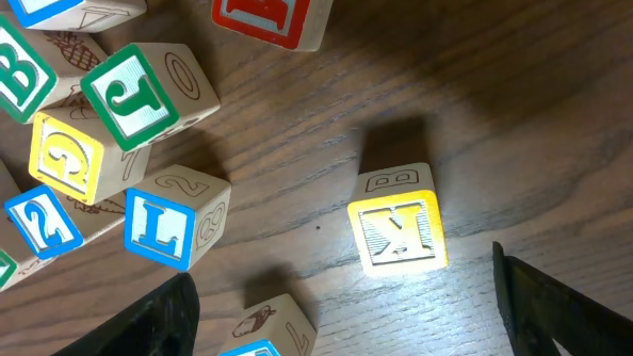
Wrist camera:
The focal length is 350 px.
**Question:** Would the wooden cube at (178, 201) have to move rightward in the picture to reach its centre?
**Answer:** yes

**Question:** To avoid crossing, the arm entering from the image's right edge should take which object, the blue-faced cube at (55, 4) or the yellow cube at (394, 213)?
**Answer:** the yellow cube

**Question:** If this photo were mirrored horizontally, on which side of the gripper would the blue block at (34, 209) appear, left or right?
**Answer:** right

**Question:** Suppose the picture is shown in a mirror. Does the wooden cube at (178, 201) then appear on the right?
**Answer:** yes

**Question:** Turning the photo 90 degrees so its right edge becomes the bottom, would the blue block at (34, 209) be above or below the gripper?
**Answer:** above

